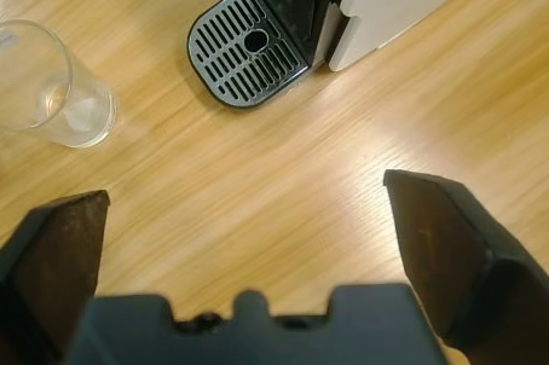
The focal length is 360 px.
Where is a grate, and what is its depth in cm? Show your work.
Pixel: (243, 54)
Edges: (210, 8), (272, 96)
Apparent size = sqrt((272 - 210)^2 + (96 - 8)^2) = 108 px
Real size: about 8.5 cm
Depth = focal length * real size / apparent size = 360 * 8.5 / 108 = 28.3 cm
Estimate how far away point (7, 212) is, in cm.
31.6
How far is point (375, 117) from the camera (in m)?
0.306
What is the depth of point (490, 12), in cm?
30.1
